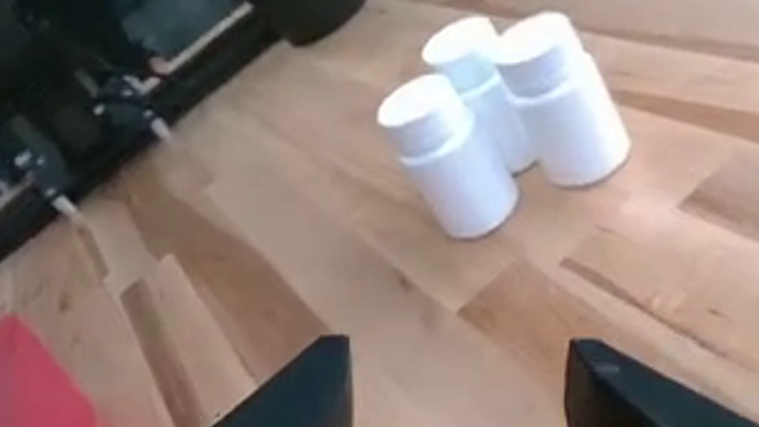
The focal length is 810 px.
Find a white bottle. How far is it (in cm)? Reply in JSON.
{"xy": [448, 156], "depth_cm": 36.0}
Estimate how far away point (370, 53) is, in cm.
62.5
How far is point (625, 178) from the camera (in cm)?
36.0
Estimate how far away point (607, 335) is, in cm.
30.0
